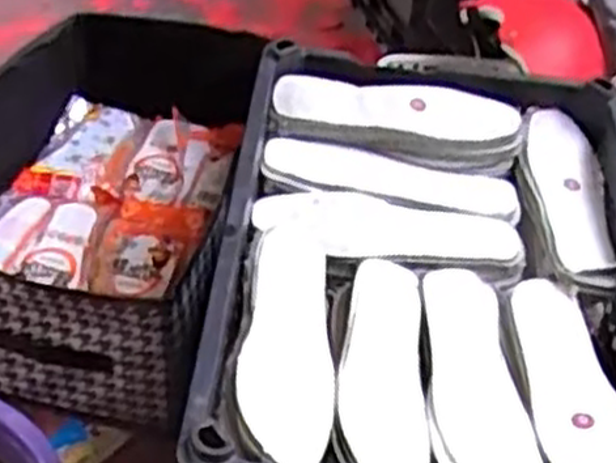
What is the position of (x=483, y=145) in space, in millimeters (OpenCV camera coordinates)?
(163, -80, 911)

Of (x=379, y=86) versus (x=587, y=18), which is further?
(x=587, y=18)

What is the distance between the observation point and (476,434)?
29.96 inches

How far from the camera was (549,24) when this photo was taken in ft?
3.880

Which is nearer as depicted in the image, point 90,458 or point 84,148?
point 90,458

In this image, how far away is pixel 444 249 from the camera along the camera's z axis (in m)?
0.841

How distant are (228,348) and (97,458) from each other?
26.2 centimetres

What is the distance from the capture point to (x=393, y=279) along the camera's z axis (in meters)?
0.815

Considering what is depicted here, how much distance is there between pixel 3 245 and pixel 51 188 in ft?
0.308

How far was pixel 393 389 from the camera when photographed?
775mm

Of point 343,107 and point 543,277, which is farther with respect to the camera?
point 343,107

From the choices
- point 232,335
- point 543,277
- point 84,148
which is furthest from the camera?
point 84,148

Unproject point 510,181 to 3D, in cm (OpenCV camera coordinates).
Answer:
(18.9, -4.7, 91.0)

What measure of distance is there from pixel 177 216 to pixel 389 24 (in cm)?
47.8

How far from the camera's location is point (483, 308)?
81.0 centimetres

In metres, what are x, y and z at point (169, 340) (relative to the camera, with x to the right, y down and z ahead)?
(-0.123, 0.097, 0.854)

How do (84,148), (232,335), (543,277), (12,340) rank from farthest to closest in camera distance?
(84,148) > (12,340) > (543,277) > (232,335)

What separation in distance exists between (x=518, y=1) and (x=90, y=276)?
626 millimetres

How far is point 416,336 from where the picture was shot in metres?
0.799

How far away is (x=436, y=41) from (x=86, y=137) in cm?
49.5

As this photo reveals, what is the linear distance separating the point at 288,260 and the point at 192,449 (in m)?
0.219

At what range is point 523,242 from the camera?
33.78 inches

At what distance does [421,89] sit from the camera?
3.057ft
